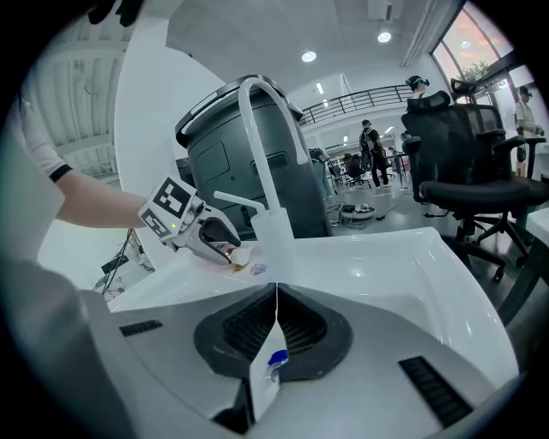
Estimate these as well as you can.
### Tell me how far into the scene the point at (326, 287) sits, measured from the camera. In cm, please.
Roughly 15.7 cm.

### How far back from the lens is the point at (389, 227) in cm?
106.8 cm from the camera.

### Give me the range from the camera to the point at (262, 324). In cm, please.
Depth: 8.1 cm.

